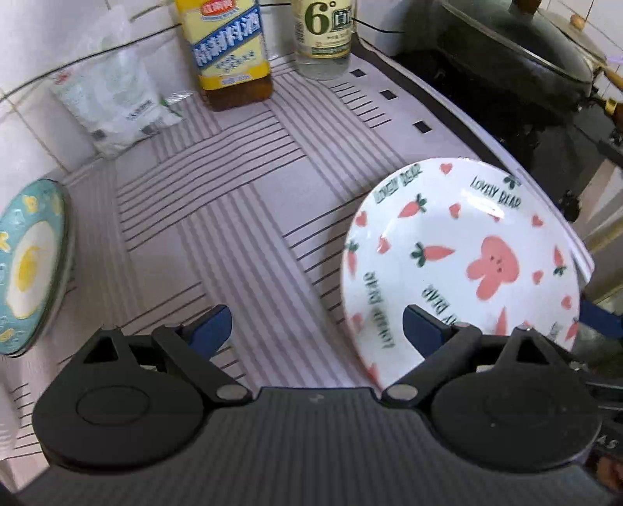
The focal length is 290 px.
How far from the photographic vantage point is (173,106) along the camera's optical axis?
29.7 cm

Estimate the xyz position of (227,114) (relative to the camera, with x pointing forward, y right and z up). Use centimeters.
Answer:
(28.5, -9.0, 14.0)

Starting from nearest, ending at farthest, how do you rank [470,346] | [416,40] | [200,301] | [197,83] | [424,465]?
1. [424,465]
2. [470,346]
3. [200,301]
4. [197,83]
5. [416,40]

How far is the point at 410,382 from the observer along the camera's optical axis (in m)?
0.063

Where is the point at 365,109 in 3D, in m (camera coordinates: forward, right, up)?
(0.275, 0.056, 0.138)

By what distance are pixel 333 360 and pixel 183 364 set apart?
13.4 centimetres

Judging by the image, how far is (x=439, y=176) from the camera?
0.684 ft

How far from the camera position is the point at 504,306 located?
177 mm

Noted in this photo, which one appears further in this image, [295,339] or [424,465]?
[295,339]

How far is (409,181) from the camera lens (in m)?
0.206

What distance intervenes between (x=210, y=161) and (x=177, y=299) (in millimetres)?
133

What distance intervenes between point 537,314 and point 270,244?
21.9 cm

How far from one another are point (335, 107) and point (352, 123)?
0.095ft

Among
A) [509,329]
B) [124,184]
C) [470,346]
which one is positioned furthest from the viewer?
[124,184]

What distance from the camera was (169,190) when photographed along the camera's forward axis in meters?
0.252

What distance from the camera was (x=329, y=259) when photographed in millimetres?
214

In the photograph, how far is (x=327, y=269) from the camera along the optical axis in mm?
211

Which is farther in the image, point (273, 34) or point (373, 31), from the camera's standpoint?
point (373, 31)

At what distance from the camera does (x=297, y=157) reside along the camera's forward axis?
0.836ft

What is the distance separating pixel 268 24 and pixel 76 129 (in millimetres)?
263

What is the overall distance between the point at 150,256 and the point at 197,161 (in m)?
0.102

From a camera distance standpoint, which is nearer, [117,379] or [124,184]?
[117,379]

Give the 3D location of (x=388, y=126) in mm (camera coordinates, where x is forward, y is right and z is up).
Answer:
(265, 75, 116)
